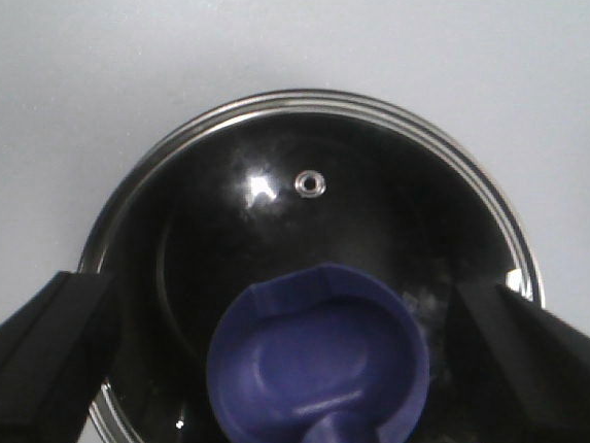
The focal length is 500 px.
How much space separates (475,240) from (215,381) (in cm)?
11.7

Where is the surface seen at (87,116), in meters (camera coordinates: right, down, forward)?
(-0.111, -0.056, 0.266)

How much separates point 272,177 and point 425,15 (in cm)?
12.1

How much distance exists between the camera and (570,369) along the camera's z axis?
79 mm

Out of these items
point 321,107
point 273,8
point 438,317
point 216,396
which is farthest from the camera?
point 273,8

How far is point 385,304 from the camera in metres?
0.143

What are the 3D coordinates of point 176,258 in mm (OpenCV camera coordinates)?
(-63, 19, 267)

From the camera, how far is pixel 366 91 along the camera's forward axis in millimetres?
271

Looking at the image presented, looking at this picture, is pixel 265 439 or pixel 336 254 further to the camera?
pixel 336 254

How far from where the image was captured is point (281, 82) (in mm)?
268

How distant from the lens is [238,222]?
0.264 meters

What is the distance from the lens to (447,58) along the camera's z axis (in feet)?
0.890

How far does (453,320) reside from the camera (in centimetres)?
10.6

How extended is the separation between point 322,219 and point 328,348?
0.124 metres

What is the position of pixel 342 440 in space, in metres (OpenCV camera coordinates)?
(0.013, 0.061, 0.145)

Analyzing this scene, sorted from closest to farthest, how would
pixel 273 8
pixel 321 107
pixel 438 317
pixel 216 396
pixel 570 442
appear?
pixel 570 442
pixel 216 396
pixel 321 107
pixel 438 317
pixel 273 8

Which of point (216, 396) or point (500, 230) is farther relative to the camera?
point (500, 230)

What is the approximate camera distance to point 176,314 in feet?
0.883

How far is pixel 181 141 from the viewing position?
183 millimetres

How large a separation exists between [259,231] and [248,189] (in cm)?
2.4

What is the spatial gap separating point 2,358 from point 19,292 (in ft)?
0.716

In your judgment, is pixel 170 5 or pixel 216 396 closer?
pixel 216 396

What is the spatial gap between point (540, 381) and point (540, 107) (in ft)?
0.765
